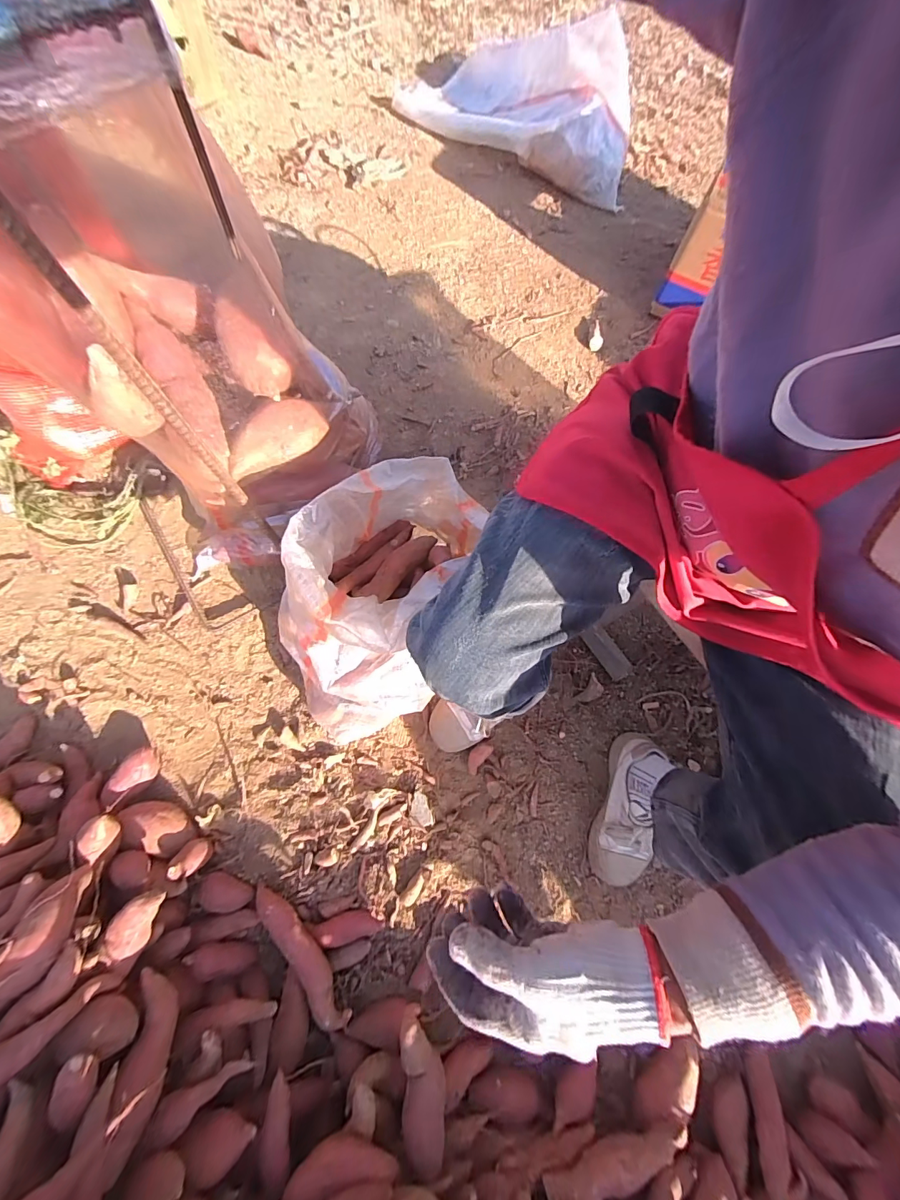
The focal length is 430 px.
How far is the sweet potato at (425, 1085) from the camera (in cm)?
56.2
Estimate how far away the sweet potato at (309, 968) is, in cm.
63.3
